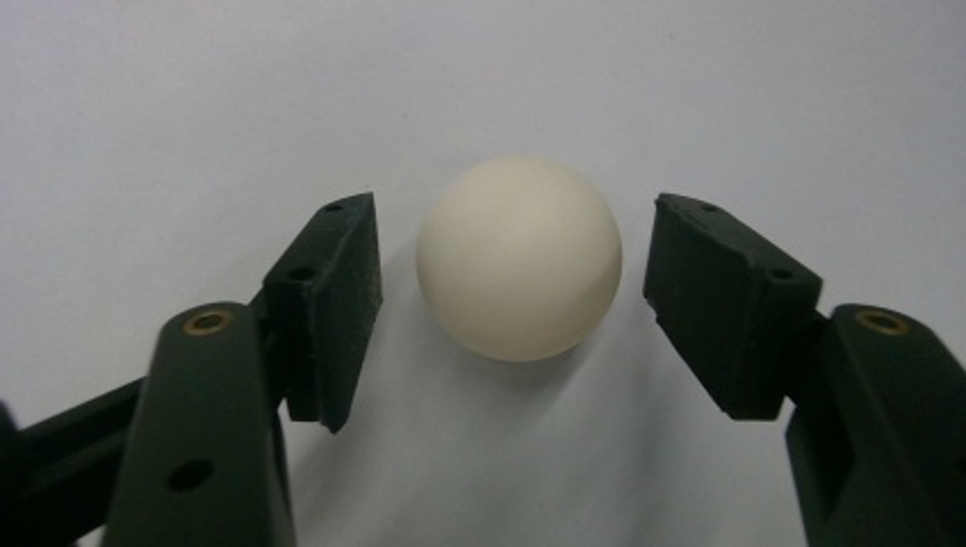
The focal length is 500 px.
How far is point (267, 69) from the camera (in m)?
0.133
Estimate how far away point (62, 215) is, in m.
0.114
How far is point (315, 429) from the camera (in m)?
0.102
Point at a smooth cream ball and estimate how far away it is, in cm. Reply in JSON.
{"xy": [518, 254], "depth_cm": 8.1}
